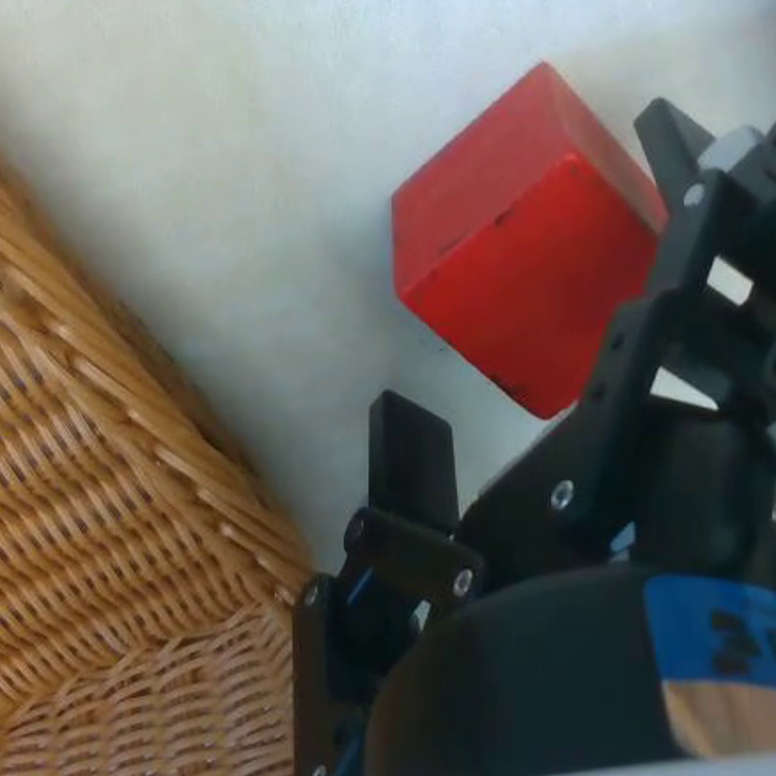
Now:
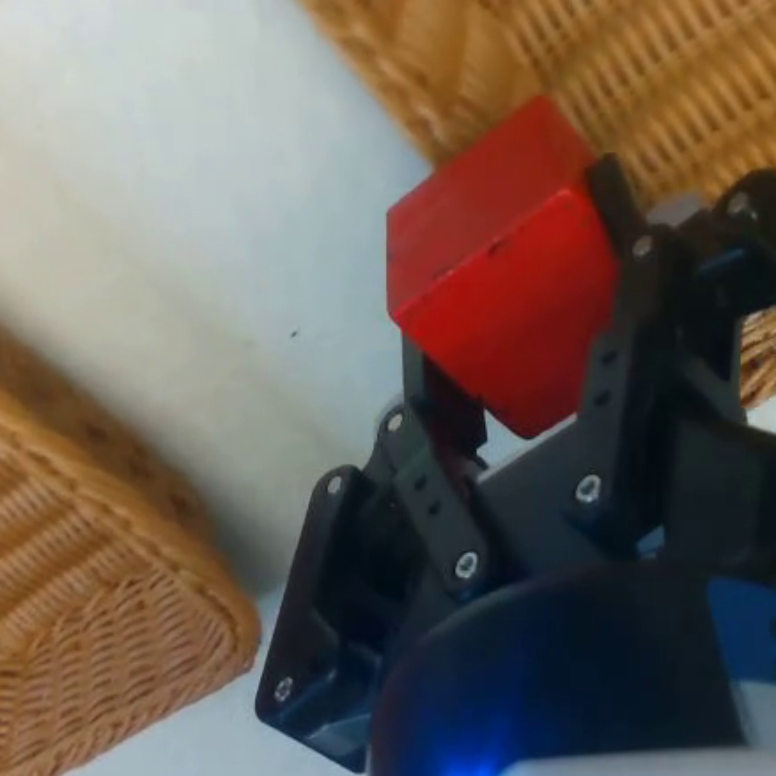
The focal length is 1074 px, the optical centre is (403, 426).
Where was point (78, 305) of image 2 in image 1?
[228, 263]
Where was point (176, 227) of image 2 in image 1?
[406, 173]
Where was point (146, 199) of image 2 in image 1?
[378, 125]
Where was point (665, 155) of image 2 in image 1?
out of view
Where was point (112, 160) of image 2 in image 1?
[349, 58]
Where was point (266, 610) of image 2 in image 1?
hidden
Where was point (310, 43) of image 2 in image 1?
out of view
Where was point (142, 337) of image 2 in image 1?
[304, 320]
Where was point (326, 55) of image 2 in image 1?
out of view
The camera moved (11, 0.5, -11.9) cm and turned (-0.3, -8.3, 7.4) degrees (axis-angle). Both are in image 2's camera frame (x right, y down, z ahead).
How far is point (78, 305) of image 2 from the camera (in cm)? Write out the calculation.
Match in image 1: (228, 263)
Lens distortion: small
Corrected for the turn = (228, 263) rotated by (0.3, 8.3, -7.4) degrees = (365, 273)
Disparity in x = 365 − 78 = 287 px
Pixels from centre = 365 − 403 = -38 px
Depth = (focal length × move right − pixels from centre × move ahead) ÷ disparity = (1074 × 11 − (-38) × (-11.9)) ÷ 287 = (11814 − 452.2) ÷ 287 = 11361.8 ÷ 287 = 39.6 cm
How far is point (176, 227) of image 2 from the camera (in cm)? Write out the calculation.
Match in image 1: (406, 173)
Lens distortion: small
Corrected for the turn = (406, 173) rotated by (0.3, 8.3, -7.4) degrees = (529, 156)
Disparity in x = 529 − 176 = 353 px
Pixels from centre = 529 − 403 = 126 px
Depth = (focal length × move right − pixels from centre × move ahead) ÷ disparity = (1074 × 11 − 126 × (-11.9)) ÷ 353 = (11814 − (-1499.4)) ÷ 353 = 13313.4 ÷ 353 = 37.7 cm
